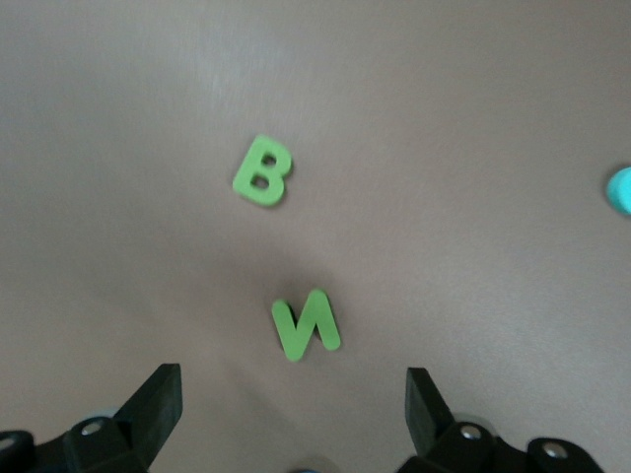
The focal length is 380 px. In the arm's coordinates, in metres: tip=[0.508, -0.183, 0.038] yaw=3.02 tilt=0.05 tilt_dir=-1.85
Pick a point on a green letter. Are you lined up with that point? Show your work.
Green letter: pixel (307, 327)
Going straight down, the gripper lands at: (298, 358)
Error right in the image ≈ 0.005 m
Error up in the image ≈ 0.016 m
Image right, in the arm's axes = (cos(yaw), sin(yaw)) = (cos(3.02), sin(3.02)) = (-0.993, 0.121)
Image up, in the arm's axes = (-sin(yaw), cos(yaw)) = (-0.121, -0.993)
Move = error right × image right + error up × image up = 0.005 × (-0.993, 0.121) + 0.016 × (-0.121, -0.993) = (-0.007, -0.015) m
Target = tip + move = (0.508, -0.183) + (-0.007, -0.015) = (0.501, -0.198) m
Length of the move = √((-0.007)² + (-0.015)²) = 0.017 m
Lined up (within 0.02 m)? 0.017 < 0.02, so yes
